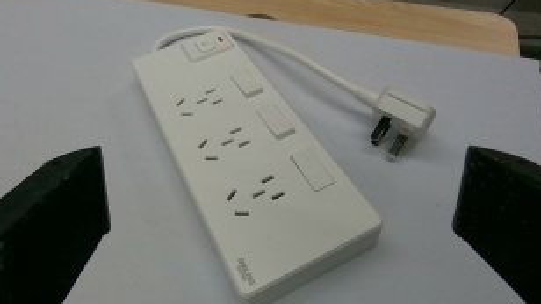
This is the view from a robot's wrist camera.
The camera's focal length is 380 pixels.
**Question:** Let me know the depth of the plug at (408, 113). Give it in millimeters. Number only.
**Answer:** 240

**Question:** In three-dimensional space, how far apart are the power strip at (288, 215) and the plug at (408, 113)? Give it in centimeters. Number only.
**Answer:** 10.2

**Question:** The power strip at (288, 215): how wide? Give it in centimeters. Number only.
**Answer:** 8.3

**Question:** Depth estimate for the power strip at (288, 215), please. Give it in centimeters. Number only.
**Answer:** 20.9

